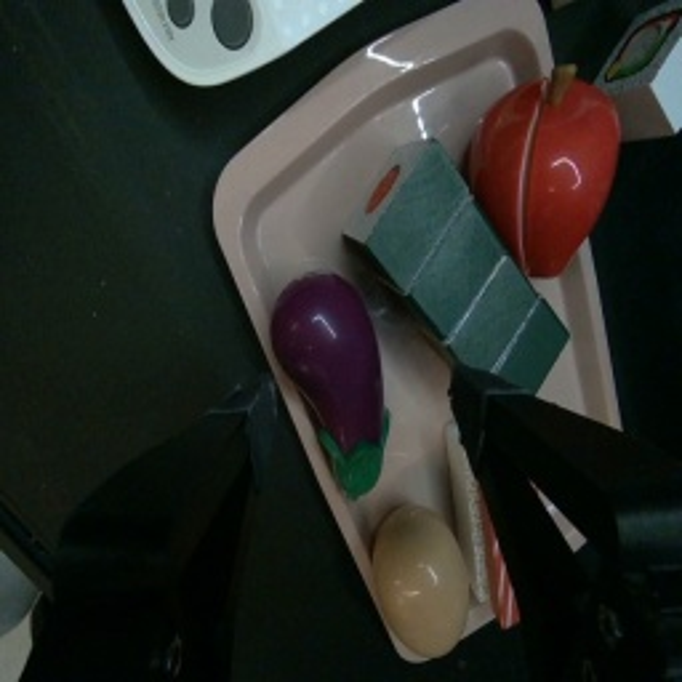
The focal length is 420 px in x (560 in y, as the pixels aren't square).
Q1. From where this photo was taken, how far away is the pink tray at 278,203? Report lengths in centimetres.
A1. 19.1 cm

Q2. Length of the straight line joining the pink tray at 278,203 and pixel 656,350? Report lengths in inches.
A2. 9.6 in

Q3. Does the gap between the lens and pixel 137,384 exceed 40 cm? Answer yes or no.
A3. no

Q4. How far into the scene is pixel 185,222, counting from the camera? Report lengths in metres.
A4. 0.188 m

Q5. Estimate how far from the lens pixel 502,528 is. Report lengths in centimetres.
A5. 11.6 cm

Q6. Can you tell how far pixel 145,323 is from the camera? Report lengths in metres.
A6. 0.193 m

